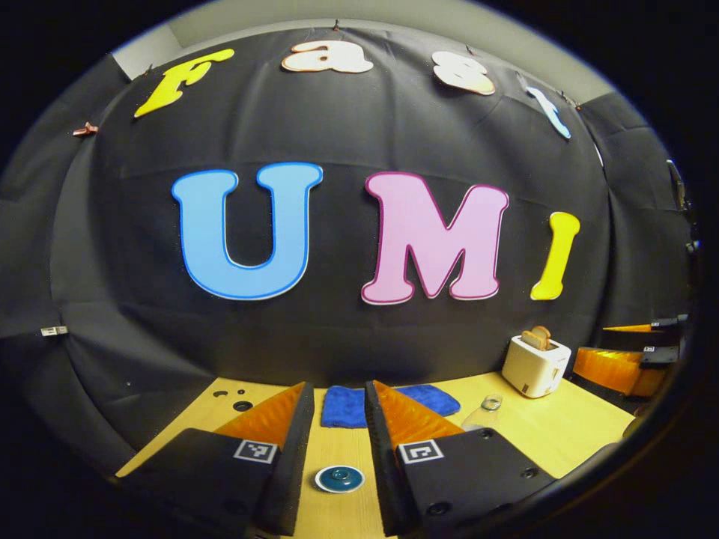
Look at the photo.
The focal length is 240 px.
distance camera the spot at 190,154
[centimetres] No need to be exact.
around 38 centimetres
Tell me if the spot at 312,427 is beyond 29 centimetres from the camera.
yes
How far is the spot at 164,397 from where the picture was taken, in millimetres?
around 457 millimetres
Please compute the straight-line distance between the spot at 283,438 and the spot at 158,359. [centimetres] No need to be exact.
around 74 centimetres
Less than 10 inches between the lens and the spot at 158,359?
no
